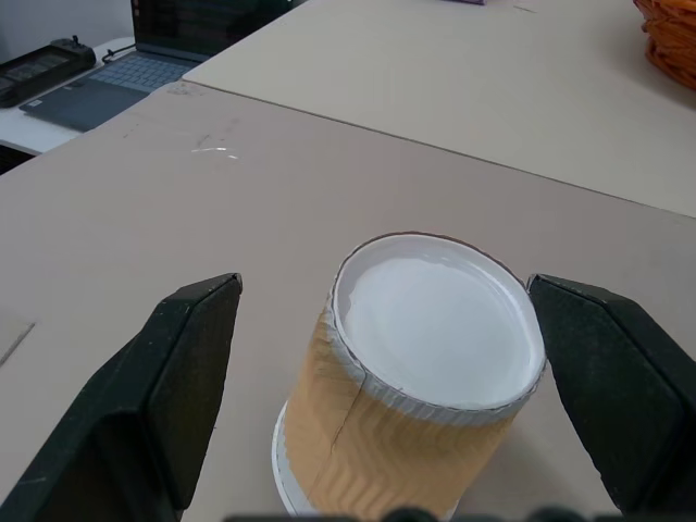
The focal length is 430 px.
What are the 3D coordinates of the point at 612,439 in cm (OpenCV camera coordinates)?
(4.4, 3.0, 7.1)

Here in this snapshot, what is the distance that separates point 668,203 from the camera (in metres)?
0.257

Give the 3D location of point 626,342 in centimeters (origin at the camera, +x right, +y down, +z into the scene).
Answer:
(4.5, 1.3, 6.9)

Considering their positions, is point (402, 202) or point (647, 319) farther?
point (402, 202)

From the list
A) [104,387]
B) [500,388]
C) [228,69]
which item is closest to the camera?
[104,387]

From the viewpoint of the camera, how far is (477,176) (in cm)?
27.5

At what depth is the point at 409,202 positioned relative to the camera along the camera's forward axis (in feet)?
0.843

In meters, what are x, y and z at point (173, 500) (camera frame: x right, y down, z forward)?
(-0.028, 0.039, 0.069)

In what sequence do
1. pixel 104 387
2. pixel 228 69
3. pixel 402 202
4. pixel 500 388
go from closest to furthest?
1. pixel 104 387
2. pixel 500 388
3. pixel 402 202
4. pixel 228 69

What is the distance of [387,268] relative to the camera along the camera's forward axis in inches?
4.34

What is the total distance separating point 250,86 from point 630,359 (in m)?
0.359

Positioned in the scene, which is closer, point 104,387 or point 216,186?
point 104,387

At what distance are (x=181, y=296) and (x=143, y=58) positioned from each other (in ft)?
2.882

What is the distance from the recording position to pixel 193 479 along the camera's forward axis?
0.242 ft

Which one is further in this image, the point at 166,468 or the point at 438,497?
the point at 438,497

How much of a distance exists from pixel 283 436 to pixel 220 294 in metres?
0.072

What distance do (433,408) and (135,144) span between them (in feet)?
0.974

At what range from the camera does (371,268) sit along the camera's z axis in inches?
4.32

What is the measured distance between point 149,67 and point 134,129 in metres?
0.546

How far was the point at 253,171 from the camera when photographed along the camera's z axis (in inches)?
11.00

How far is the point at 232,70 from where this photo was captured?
0.386 metres

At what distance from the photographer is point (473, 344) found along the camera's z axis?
0.093m

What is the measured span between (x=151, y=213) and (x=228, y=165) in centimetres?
6.1
